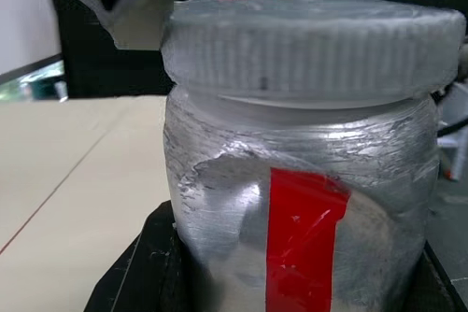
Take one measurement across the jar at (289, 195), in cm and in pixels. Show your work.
Physical size ≈ 4.6 cm
Opposite edges: (171, 195), (429, 195)
Size in pixels = 429 - 171 = 258 px
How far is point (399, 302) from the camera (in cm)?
7.0
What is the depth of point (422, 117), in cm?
6.1
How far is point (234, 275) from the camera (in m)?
0.064
